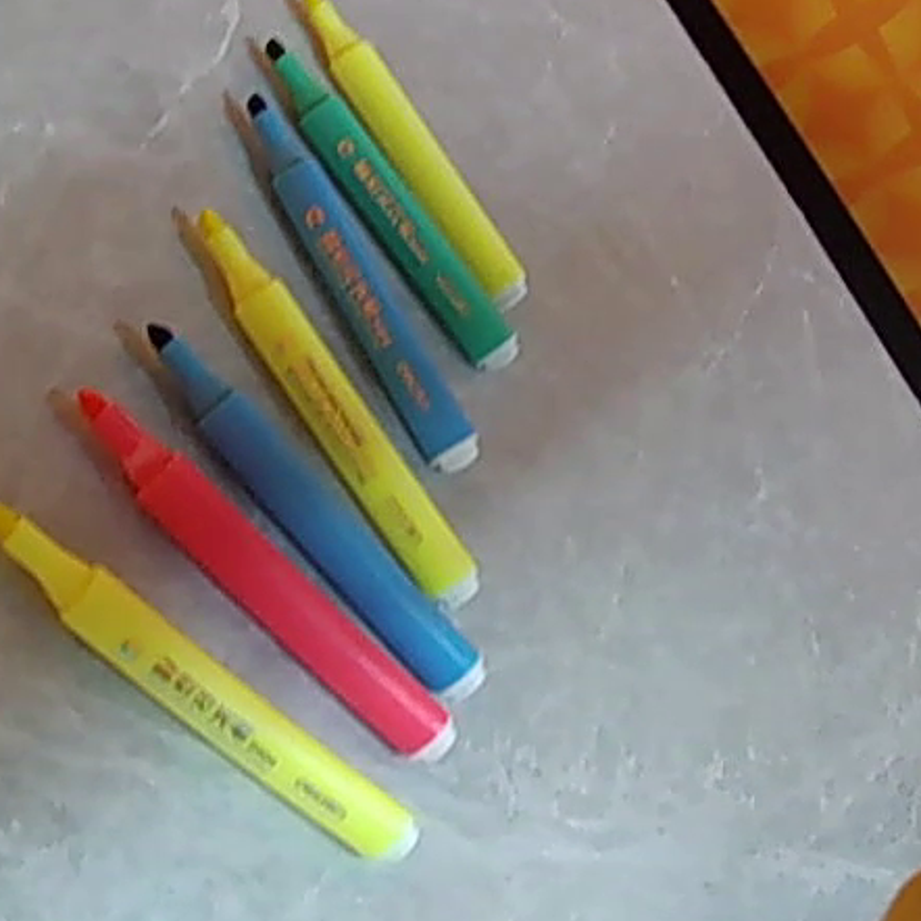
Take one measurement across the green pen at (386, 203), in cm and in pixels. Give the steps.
Physical size ~ 12.4 cm
Edge pixels: (265, 42), (505, 362)
Apparent size = sqrt((505 - 265)**2 + (362 - 42)**2) = 400 px
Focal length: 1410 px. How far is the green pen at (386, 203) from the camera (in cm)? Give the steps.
Depth = focal length * physical size / apparent size = 1410 * 12.4 / 400 = 43.7 cm
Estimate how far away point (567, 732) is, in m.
0.39
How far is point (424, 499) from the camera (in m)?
0.36
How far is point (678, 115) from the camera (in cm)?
63.6
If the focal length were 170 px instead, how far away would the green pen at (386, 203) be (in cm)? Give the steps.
Depth = focal length * physical size / apparent size = 170 * 12.4 / 400 = 5.3 cm
